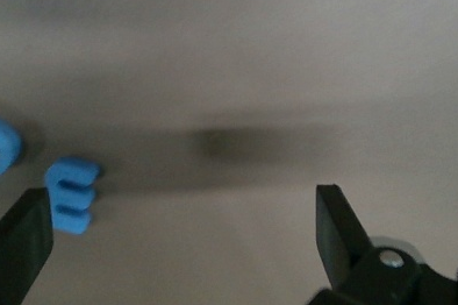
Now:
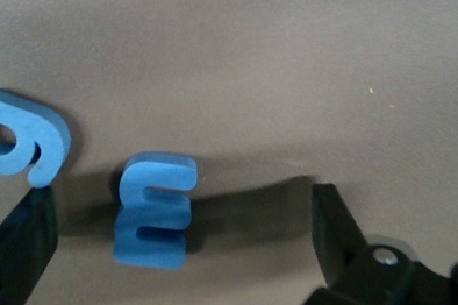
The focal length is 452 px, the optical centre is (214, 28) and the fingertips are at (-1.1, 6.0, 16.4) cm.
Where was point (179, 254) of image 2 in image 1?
[83, 224]
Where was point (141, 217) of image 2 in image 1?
[57, 197]
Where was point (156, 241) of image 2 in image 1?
[68, 215]
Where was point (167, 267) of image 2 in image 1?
[76, 231]
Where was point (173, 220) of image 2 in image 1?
[79, 203]
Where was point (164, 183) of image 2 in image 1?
[73, 179]
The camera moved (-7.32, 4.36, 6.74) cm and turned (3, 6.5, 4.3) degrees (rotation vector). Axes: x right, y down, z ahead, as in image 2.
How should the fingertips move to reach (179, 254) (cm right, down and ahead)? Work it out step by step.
Match in image 1: (83, 224)
Lens distortion: small
With the camera's turn undone = (83, 224) rotated by (-3, -6.5, -4.3) degrees = (38, 273)
Shift in x = 38 - 179 = -141 px
Pixels from centre = 38 - 214 = -176 px
Depth = (focal length · move right - pixels from centre · move ahead) / shift = (452 · (-7.32) - (-176) · 6.74) / (-141) = (-3308.64 - (-1186.24)) / (-141) = -2122.4 / (-141) = 15.1 cm
Right of the camera = (x - centre x) · depth / focal length = (179 - 214) · 15.1 / 452 = -1.2 cm
Down from the camera = (y - centre y) · depth / focal length = (254 - 28) · 15.1 / 452 = 7.5 cm
Offset = (right, down, depth) - fingertips = (-1.2, 7.5, 15.1) - (-1.1, 6.0, 16.4) = (-0.1, 1.5, -1.3) cm
Would the fingertips close on that exact spot? maybe
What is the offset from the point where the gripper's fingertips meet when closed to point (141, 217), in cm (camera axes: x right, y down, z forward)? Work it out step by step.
Match in image 1: (57, 197)
Lens distortion: small
With the camera's turn undone = (57, 197) rotated by (-3, -6.5, -4.3) degrees = (8, 247)
Shift in x = 8 - 141 = -133 px
Pixels from centre = 8 - 214 = -206 px
Depth = (focal length · move right - pixels from centre · move ahead) / shift = (452 · (-7.32) - (-206) · 6.74) / (-133) = (-3308.64 - (-1388.44)) / (-133) = -1920.2 / (-133) = 14.4 cm
Right of the camera = (x - centre x) · depth / focal length = (141 - 214) · 14.4 / 452 = -2.3 cm
Down from the camera = (y - centre y) · depth / focal length = (217 - 28) · 14.4 / 452 = 6.0 cm
Offset = (right, down, depth) - fingertips = (-2.3, 6.0, 14.4) - (-1.1, 6.0, 16.4) = (-1.2, 0.0, -2.0) cm
Would the fingertips close on that exact spot? yes
